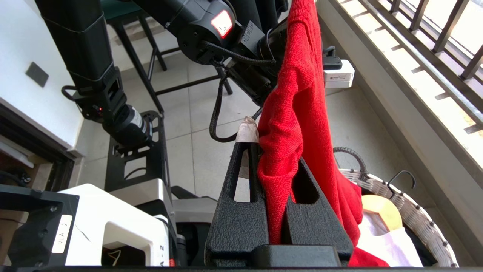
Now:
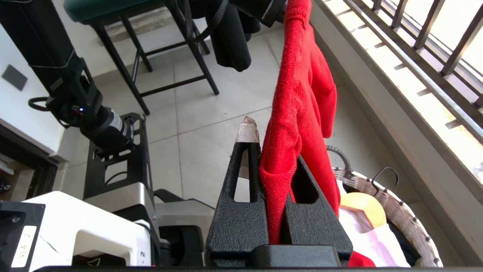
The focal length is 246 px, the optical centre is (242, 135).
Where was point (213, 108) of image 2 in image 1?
[226, 107]
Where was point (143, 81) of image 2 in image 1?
[158, 80]
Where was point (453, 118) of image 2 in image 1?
[473, 122]
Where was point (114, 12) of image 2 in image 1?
[133, 12]
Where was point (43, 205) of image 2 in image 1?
[78, 196]
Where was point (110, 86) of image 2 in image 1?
[127, 83]
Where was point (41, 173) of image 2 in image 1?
[59, 167]
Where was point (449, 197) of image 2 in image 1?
[466, 203]
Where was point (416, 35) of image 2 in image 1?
[436, 38]
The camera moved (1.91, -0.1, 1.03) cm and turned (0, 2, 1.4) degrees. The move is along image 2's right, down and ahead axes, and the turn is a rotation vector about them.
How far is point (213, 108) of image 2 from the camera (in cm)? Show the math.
Match in image 1: (226, 107)
Lens distortion: small
Without the rotation = (226, 107) rotated by (0, -2, -1.4) degrees = (217, 107)
Disparity in x = 217 - 213 = 4 px, too small to triangulate
Depth ≈ 128.4 cm
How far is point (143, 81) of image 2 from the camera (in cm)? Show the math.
Match in image 1: (158, 80)
Lens distortion: small
Without the rotation = (158, 80) rotated by (0, -2, -1.4) degrees = (147, 81)
Disparity in x = 147 - 143 = 4 px, too small to triangulate
Depth ≈ 153.3 cm
